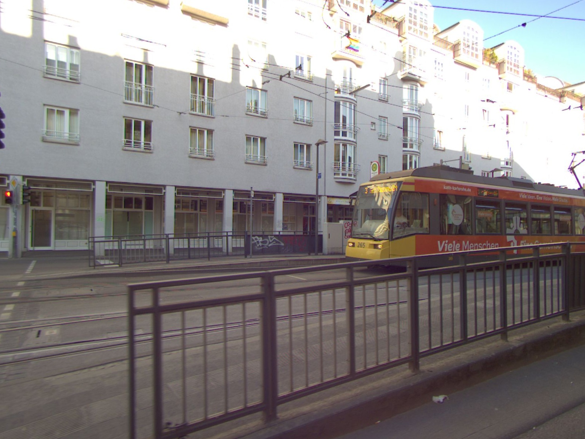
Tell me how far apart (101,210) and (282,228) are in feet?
40.3

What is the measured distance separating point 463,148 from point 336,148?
45.8ft

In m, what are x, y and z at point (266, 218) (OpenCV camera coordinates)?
(-1.82, -0.07, 25.46)

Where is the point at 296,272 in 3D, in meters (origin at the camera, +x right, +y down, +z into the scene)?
(0.12, 1.70, 12.11)

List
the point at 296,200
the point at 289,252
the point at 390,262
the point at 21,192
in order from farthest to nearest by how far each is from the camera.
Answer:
1. the point at 296,200
2. the point at 21,192
3. the point at 289,252
4. the point at 390,262

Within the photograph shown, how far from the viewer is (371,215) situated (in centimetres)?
1359

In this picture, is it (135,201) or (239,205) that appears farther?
(239,205)

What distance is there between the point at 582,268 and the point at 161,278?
9.20 metres

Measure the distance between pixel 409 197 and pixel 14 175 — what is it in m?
16.1

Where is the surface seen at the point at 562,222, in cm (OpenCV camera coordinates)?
(1160, 11, 1615)

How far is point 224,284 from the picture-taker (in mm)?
9957

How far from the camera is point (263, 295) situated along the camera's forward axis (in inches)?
332

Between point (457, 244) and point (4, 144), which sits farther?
point (4, 144)

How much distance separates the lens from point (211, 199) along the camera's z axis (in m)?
23.1

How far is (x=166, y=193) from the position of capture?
61.8 feet

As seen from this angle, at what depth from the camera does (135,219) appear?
20953 mm

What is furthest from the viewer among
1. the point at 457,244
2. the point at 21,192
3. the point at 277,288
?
the point at 21,192

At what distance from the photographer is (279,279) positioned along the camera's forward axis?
439 inches

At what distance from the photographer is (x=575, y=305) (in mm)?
4776

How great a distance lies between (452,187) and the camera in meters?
12.2

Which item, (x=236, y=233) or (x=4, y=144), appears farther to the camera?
(x=236, y=233)

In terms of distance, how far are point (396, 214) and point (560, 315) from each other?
6.88 meters

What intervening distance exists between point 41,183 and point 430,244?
1620 cm
